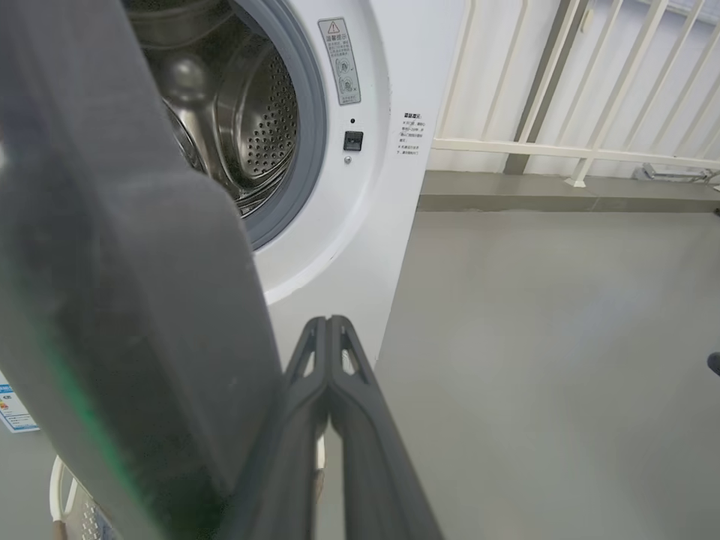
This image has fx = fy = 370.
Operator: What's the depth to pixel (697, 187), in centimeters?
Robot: About 166.6 cm from the camera.
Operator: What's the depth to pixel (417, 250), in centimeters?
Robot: About 110.2 cm from the camera.
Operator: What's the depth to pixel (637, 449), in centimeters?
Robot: About 65.2 cm from the camera.
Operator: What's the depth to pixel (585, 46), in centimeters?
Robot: About 124.1 cm from the camera.
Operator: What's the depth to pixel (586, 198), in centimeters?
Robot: About 141.5 cm from the camera.
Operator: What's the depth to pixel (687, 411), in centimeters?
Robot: About 73.6 cm from the camera.
